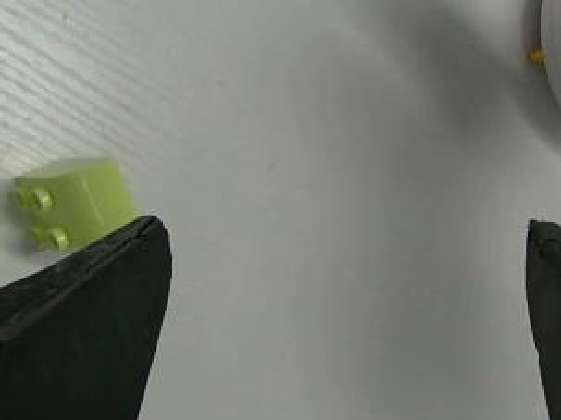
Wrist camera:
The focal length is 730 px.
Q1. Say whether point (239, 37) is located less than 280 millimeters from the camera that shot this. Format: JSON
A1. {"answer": false}

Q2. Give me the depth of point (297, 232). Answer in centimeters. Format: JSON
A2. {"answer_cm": 38.6}

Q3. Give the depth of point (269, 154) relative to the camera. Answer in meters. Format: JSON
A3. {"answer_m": 0.372}

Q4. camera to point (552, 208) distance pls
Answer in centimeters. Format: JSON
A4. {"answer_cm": 55.1}

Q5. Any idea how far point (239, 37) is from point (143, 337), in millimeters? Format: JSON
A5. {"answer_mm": 243}

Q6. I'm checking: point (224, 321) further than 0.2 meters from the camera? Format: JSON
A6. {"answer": true}

